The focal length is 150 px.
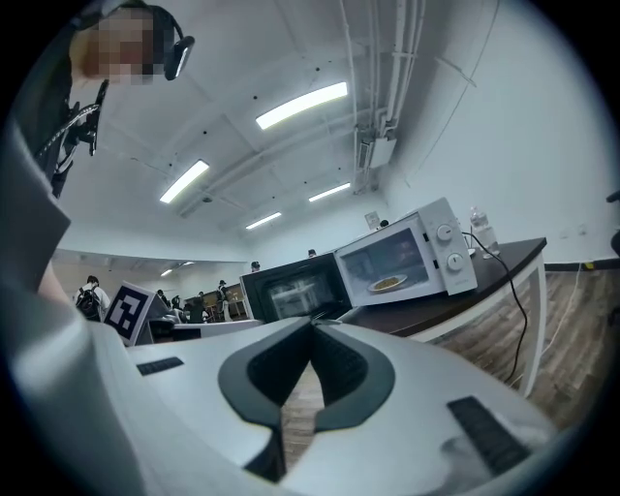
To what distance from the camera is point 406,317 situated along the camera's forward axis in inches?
12.59

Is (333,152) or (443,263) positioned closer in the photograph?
(443,263)

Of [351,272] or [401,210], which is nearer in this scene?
[351,272]

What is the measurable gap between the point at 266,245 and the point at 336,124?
4.175 metres

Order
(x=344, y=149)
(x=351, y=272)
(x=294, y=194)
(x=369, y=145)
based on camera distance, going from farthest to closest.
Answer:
(x=294, y=194) > (x=344, y=149) > (x=369, y=145) > (x=351, y=272)

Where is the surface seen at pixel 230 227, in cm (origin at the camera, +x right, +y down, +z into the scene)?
(-277.9, -61.3, 463.7)

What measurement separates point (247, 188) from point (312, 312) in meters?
3.811

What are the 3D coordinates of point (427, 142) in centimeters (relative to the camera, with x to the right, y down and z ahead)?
(195.1, -170.9, 175.2)

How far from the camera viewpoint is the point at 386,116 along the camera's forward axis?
1785 millimetres

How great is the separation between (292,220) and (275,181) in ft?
5.565

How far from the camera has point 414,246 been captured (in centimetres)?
39.8

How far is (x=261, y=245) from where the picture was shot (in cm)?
513.5

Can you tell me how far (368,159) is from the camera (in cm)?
296.7

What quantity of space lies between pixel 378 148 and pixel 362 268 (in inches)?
122.02

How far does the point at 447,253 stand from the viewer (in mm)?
282

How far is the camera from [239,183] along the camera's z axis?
320.2cm

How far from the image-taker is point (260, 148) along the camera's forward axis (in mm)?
2552

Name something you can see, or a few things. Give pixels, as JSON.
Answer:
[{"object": "small clear bottle", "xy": [478, 231]}, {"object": "control panel", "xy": [449, 248]}]
